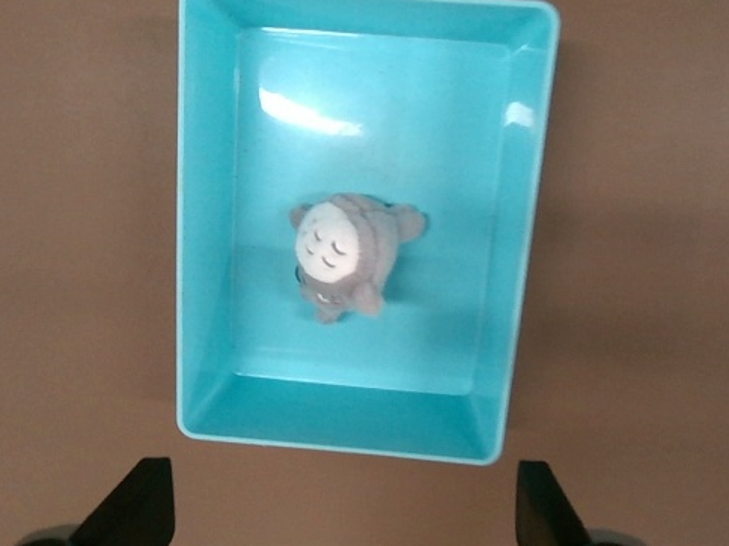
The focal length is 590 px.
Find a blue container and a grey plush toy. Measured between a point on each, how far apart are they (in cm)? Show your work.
Blue container: at (387, 95), depth ≈ 47.5 cm
Grey plush toy: at (351, 236), depth ≈ 42.2 cm
Offset in the image plane ≈ 12.2 cm
Depth offset = 47.5 − 42.2 = 5.3 cm
Straight-line distance = √(offset in the image plane² + depth offset²) = √(12.2² + 5.3²) = 13.3 cm
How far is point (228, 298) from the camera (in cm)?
50.7
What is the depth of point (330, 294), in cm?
44.1
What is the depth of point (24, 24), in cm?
47.4
